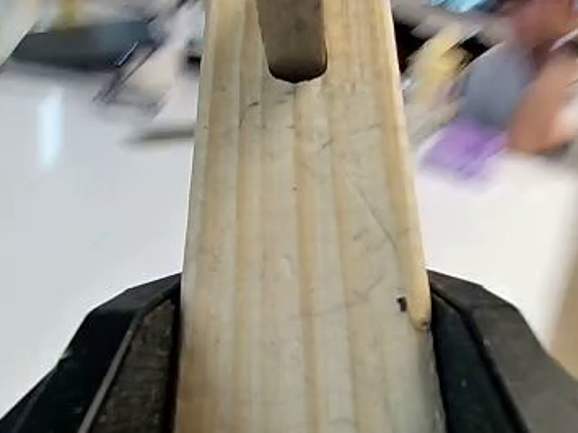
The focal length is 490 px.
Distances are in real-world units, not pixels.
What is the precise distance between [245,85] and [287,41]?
0.046 ft

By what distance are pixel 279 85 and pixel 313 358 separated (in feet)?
0.185

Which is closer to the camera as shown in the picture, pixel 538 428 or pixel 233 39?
pixel 538 428

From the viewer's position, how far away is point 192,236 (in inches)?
3.66

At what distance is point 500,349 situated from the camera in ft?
0.210

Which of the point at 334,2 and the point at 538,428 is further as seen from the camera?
the point at 334,2

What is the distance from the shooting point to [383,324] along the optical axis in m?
0.079

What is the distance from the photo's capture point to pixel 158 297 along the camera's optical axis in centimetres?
8.3

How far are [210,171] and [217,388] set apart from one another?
4.2cm

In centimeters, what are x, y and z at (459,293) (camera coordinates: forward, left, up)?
(8.0, -2.8, -1.3)

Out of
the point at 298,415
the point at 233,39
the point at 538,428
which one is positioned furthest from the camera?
the point at 233,39

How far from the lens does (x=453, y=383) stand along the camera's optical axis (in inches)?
2.77

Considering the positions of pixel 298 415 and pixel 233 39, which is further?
pixel 233 39

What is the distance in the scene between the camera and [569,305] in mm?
183

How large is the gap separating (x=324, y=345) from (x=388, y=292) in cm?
1.4

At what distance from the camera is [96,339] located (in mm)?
69

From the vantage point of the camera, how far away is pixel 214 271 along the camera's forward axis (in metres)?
0.087

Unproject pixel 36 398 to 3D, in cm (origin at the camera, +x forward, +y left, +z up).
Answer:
(5.9, 3.1, -2.2)

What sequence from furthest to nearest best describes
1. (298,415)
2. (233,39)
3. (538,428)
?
(233,39) → (298,415) → (538,428)

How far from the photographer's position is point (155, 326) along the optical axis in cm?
7.6

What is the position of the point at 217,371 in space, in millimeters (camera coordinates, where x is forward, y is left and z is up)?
(79, 12, -25)

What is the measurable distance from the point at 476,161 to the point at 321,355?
0.771 metres
